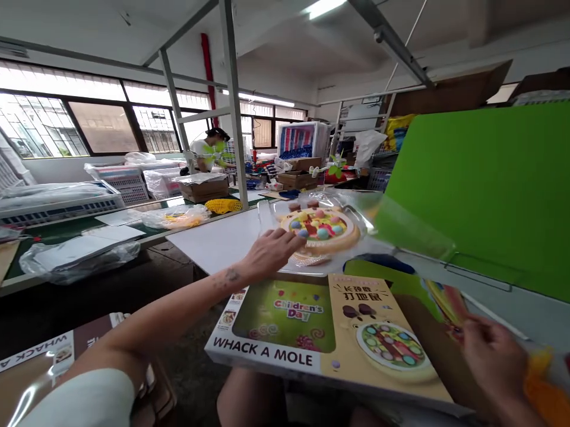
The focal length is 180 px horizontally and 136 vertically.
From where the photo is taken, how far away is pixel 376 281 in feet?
1.707

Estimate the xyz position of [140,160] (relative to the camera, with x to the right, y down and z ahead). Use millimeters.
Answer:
(-2795, -1377, 3224)

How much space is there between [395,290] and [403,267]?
12.5cm

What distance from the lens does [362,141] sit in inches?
87.04

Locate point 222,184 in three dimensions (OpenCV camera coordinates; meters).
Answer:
(-0.498, -0.302, 1.417)

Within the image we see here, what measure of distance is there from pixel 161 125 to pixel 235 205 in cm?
466.1

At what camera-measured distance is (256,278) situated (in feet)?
0.989

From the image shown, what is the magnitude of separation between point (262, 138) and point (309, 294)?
7082 millimetres

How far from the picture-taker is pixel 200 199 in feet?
4.411

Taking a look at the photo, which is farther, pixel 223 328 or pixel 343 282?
pixel 343 282

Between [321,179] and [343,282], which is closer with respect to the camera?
[343,282]

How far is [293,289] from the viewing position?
560 mm

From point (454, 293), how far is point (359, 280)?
0.308 m

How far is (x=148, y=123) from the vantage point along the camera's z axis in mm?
3327

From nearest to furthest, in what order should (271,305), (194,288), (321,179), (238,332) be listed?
(194,288) → (238,332) → (271,305) → (321,179)

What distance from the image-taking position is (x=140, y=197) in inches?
128.31

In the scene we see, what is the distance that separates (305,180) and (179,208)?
40.26 inches

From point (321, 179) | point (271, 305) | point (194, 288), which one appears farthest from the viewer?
point (321, 179)

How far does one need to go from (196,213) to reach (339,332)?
0.878 meters

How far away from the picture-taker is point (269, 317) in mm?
467

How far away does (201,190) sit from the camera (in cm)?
128.7

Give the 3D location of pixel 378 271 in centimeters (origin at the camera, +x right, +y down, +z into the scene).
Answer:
(30.4, 25.7, 66.2)
